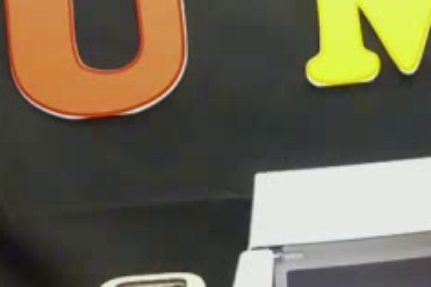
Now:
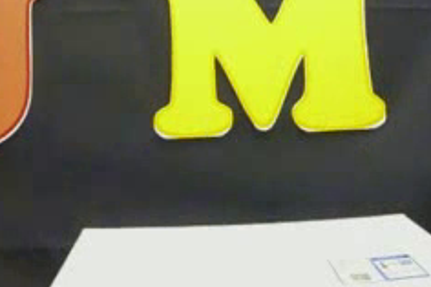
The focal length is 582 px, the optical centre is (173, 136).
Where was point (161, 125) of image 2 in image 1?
[314, 73]
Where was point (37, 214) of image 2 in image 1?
[198, 168]
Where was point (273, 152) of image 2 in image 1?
[417, 95]
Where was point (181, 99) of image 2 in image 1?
[330, 48]
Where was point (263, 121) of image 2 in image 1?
[408, 65]
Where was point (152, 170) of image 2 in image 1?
[307, 119]
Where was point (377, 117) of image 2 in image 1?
out of view
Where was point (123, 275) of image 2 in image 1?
[321, 204]
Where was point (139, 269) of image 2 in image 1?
[334, 199]
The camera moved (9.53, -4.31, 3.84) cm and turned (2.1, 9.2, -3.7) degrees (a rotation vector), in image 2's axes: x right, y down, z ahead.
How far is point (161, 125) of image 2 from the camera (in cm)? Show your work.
Match in image 1: (314, 73)
Lens distortion: too large to triangulate
Estimated depth ≈ 83.0 cm
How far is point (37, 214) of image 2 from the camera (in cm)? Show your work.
Match in image 1: (198, 168)
Lens distortion: too large to triangulate
Estimated depth ≈ 81.0 cm
